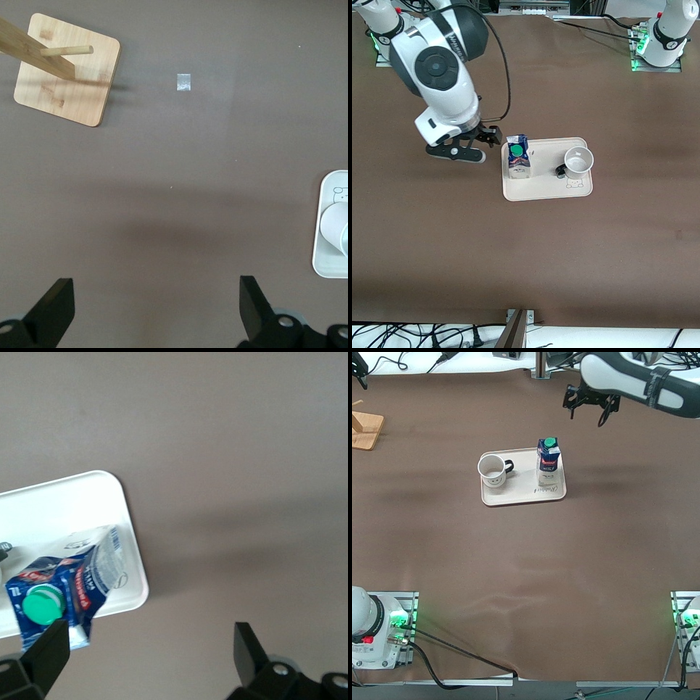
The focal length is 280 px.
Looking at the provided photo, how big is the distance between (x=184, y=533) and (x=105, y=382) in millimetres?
238

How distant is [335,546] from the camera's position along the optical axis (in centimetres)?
43.6

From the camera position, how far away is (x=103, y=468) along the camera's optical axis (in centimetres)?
40.3

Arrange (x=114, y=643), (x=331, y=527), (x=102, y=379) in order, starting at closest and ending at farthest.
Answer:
(x=102, y=379)
(x=331, y=527)
(x=114, y=643)

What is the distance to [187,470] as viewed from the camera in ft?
1.333

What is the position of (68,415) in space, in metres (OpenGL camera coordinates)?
(-0.146, 0.153, -0.387)

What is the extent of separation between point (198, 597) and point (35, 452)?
326 mm

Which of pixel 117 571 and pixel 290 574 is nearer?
pixel 117 571

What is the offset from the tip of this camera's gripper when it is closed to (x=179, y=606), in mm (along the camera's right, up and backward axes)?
(20, -69, -287)

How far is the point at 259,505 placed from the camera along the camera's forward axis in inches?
16.52

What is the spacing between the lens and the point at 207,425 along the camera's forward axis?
0.394m

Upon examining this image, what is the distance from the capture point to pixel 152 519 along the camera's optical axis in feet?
1.377

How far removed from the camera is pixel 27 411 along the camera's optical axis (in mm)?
385

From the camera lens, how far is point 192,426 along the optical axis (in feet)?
1.293

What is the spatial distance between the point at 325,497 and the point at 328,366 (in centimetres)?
18.0

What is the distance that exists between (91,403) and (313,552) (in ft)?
1.303

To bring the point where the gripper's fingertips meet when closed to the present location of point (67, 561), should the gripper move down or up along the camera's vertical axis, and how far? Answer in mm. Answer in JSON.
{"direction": "up", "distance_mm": 27}

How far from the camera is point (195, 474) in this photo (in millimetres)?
408

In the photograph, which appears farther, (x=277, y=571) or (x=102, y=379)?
(x=277, y=571)

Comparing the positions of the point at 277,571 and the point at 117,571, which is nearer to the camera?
the point at 117,571

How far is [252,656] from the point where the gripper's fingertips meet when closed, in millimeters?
66

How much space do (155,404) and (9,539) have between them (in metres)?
0.294

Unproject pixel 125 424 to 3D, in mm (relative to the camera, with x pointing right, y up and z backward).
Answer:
(-68, 142, -391)

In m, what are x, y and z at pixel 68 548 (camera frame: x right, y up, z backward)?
(-0.130, -0.028, -0.344)

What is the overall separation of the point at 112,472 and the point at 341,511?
1.143 ft

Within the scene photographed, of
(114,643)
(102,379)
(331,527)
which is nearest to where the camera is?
(102,379)

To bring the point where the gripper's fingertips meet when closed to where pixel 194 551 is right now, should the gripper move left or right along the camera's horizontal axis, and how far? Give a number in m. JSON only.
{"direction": "right", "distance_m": 0.043}
